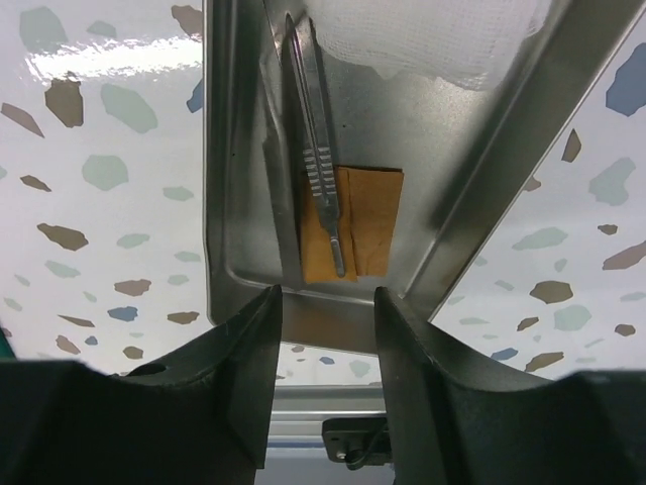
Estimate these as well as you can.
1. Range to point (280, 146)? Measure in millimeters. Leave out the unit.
135
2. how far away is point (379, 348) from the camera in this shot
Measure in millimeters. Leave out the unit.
136
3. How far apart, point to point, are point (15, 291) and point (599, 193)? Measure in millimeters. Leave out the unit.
270
